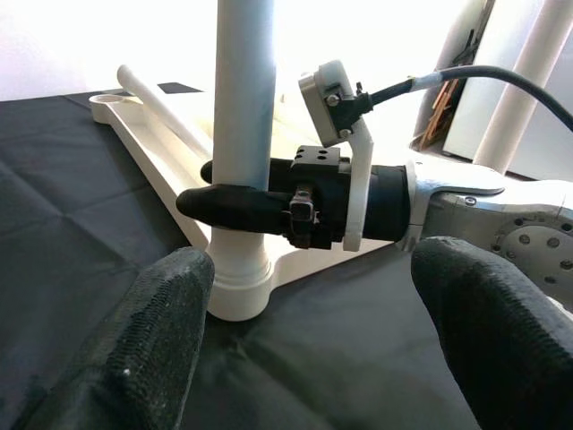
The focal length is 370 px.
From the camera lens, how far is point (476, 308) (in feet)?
0.239

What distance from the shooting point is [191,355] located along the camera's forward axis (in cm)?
8.2

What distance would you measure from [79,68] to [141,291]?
0.793 meters

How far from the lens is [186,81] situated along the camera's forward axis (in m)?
0.907

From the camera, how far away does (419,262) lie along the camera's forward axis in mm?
99

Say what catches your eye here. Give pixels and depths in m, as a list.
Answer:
- round white socket [238, 288]: 0.234 m

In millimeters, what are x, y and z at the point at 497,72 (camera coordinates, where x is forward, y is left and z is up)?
(208, -124, 83)

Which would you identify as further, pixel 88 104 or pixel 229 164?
pixel 88 104

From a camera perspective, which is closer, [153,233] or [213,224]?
[213,224]

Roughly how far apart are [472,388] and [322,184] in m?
0.136

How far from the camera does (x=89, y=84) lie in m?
0.732

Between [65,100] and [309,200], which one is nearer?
[309,200]

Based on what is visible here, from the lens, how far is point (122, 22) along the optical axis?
72.4 centimetres

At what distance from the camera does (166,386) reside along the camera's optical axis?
6.5cm

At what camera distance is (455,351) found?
80mm

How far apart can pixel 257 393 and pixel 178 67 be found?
0.834 metres

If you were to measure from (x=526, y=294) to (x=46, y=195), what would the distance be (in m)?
0.437

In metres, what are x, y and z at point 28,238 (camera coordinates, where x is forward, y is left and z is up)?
(0.321, 0.231, -0.023)
